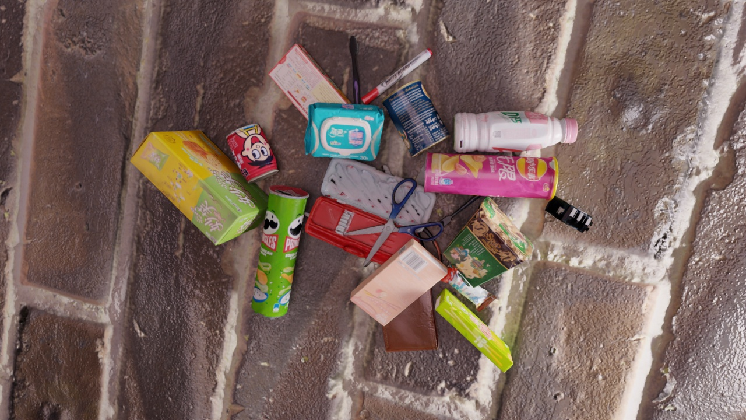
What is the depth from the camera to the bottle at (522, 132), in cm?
88.7
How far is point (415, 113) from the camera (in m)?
0.869
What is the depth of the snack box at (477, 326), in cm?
92.7
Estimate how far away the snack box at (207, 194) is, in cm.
94.3
